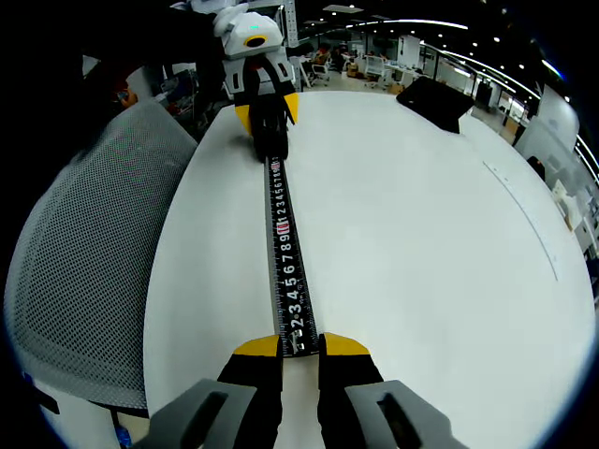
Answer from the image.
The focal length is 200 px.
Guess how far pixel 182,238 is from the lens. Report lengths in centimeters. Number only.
18.3
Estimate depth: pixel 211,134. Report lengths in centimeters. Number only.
33.2
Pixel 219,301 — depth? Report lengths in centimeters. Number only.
14.3
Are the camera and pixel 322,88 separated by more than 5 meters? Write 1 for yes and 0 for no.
0
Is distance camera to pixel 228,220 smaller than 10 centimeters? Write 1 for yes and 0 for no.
0
